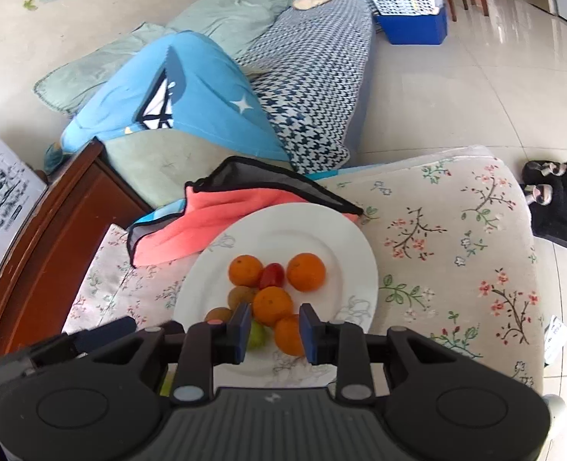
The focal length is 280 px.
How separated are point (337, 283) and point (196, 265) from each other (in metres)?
0.163

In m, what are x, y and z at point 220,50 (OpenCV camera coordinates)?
(-0.071, -0.213, 0.283)

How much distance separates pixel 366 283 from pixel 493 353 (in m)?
0.113

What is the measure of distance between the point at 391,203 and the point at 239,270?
159mm

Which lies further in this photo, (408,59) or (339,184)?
(408,59)

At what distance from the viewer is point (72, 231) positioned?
382 millimetres

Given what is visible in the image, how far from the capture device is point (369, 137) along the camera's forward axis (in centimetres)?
86.8

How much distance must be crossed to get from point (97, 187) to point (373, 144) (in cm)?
76.0

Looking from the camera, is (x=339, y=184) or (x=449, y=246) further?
(x=339, y=184)

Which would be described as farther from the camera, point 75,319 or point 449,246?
point 75,319

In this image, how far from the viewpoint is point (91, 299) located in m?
0.370

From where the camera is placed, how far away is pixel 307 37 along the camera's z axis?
66.0 centimetres

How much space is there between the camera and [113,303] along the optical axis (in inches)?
14.71

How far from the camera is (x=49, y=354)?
0.453 feet

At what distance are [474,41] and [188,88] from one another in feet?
5.216

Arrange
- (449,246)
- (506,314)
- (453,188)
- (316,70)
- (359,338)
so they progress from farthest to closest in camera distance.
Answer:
(316,70), (453,188), (449,246), (506,314), (359,338)

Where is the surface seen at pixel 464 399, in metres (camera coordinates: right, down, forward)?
(0.041, 0.037, 0.045)

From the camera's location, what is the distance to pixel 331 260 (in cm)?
24.2

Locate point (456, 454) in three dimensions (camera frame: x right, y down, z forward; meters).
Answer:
(0.032, 0.040, 0.032)

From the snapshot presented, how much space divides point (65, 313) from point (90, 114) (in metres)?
0.331

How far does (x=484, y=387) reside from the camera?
4.8 centimetres

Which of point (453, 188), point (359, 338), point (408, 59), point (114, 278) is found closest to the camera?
point (359, 338)

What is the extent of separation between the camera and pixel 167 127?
0.343 m
